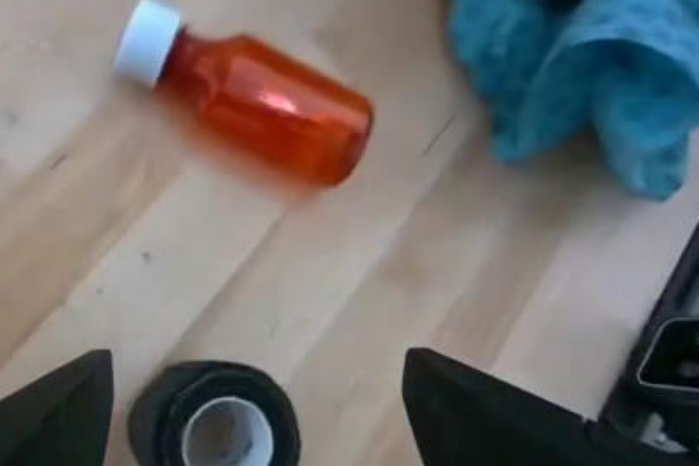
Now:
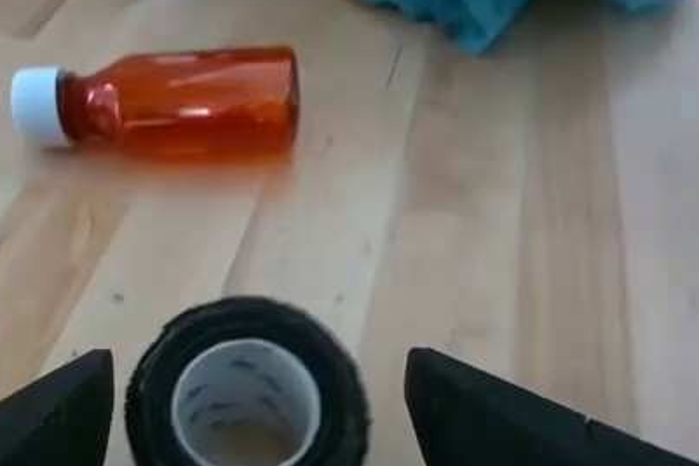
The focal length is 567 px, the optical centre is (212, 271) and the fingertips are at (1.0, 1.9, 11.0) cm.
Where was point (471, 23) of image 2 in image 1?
[512, 127]
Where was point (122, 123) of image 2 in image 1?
[213, 103]
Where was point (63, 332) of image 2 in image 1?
[93, 270]
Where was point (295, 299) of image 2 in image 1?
[276, 309]
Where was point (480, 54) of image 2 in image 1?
[504, 162]
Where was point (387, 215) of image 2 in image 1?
[365, 273]
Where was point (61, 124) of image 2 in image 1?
[161, 73]
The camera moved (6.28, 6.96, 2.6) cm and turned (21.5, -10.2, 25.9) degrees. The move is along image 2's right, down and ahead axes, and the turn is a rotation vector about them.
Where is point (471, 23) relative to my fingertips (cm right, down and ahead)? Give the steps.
In image 1: (512, 127)
Lens distortion: small
With the camera's turn undone = (512, 127) rotated by (-21.5, 10.2, -25.9) degrees = (573, 189)
Shift in y = 189 - 23 = 166 px
Pixels from centre = 189 - 271 = -82 px
Depth = (focal length · move down - pixels from centre · move ahead) / shift = (567 · 6.96 - (-82) · 2.6) / 166 = (3946.32 - (-213.2)) / 166 = 4159.52 / 166 = 25.1 cm
Right of the camera ≈ 11.6 cm
Down from the camera ≈ -11.1 cm
Offset = (right, down, depth) - fingertips = (11.6, -11.1, 25.1) - (1.0, 1.9, 11.0) = (10.6, -13.0, 14.1) cm
If I closed now, would that point be between the fingertips? no
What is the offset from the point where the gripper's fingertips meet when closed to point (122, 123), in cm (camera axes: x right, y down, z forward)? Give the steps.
In image 1: (213, 103)
Lens distortion: small
With the camera's turn undone = (213, 103) rotated by (-21.5, 10.2, -25.9) degrees = (286, 307)
Shift in y = 307 - 123 = 184 px
Pixels from centre = 307 - 271 = 36 px
Depth = (focal length · move down - pixels from centre · move ahead) / shift = (567 · 6.96 - 36 · 2.6) / 184 = (3946.32 - 93.6) / 184 = 3852.72 / 184 = 20.9 cm
Right of the camera = (x - centre x) · depth / focal length = (122 - 212) · 20.9 / 567 = -3.3 cm
Down from the camera = (y - centre y) · depth / focal length = (123 - 271) · 20.9 / 567 = -5.5 cm
Offset = (right, down, depth) - fingertips = (-3.3, -5.5, 20.9) - (1.0, 1.9, 11.0) = (-4.3, -7.4, 9.9) cm
If I closed now, would that point be between the fingertips? no
